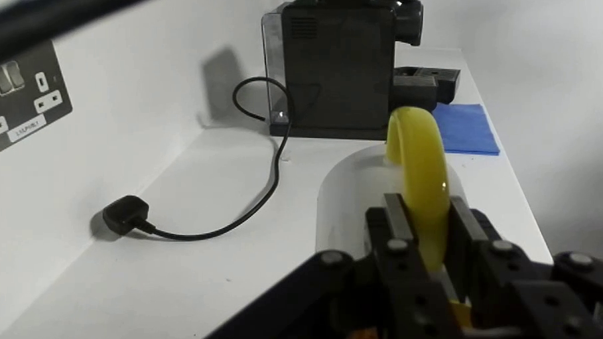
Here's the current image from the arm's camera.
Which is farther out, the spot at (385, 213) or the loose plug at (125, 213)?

The farther one is the loose plug at (125, 213).

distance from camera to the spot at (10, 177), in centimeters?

That's 48.2 centimeters.

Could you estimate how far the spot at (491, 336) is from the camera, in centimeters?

It's 9.2 centimeters away.

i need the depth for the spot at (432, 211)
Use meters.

Its depth is about 0.152 meters.

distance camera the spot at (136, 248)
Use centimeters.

About 58.7 centimeters from the camera.

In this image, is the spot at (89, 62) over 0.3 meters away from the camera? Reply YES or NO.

YES.

